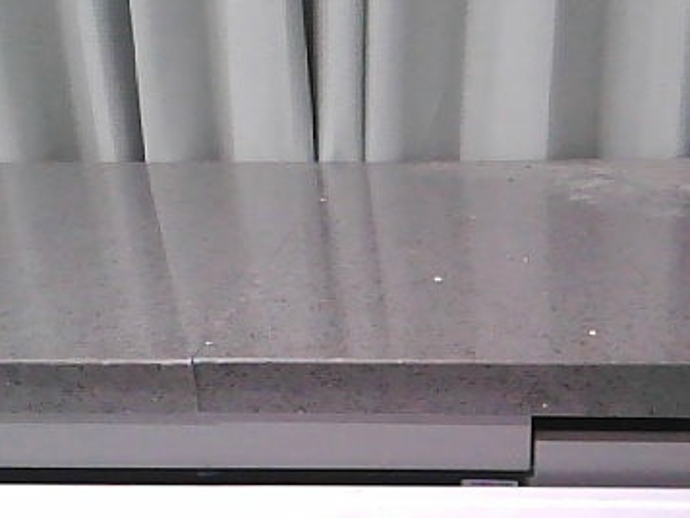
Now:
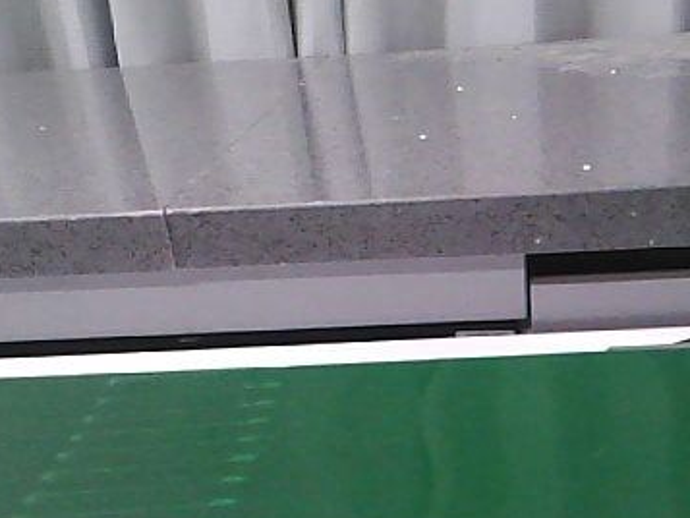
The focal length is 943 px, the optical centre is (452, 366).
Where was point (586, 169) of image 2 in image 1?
[592, 334]
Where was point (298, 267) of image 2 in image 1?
[315, 415]
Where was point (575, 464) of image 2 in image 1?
out of view
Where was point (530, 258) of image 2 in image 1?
[536, 419]
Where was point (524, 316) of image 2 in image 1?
[528, 468]
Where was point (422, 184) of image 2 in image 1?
[436, 342]
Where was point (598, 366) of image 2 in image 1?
out of view
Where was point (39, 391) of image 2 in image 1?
out of view
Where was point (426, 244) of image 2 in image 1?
[437, 402]
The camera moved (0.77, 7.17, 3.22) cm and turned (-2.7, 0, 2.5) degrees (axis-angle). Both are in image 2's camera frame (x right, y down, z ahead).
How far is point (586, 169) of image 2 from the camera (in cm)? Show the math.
In image 1: (592, 334)
Lens distortion: small
Corrected for the turn = (592, 334) rotated by (2.7, 0, -2.5) degrees = (590, 283)
Shift in y = 283 - 169 = 114 px
Pixels from centre = 283 - 366 = -83 px
Depth = (focal length × move down - pixels from centre × move ahead) / shift = (943 × 7.17 - (-83) × 3.22) / 114 = (6761.31 - (-267.26)) / 114 = 7028.57 / 114 = 61.7 cm
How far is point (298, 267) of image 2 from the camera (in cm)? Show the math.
In image 1: (315, 415)
Lens distortion: small
Corrected for the turn = (315, 415) rotated by (2.7, 0, -2.5) degrees = (316, 376)
Shift in y = 376 - 267 = 109 px
Pixels from centre = 376 - 366 = 10 px
Depth = (focal length × move down - pixels from centre × move ahead) / shift = (943 × 7.17 - 10 × 3.22) / 109 = (6761.31 - 32.2) / 109 = 6729.11 / 109 = 61.7 cm
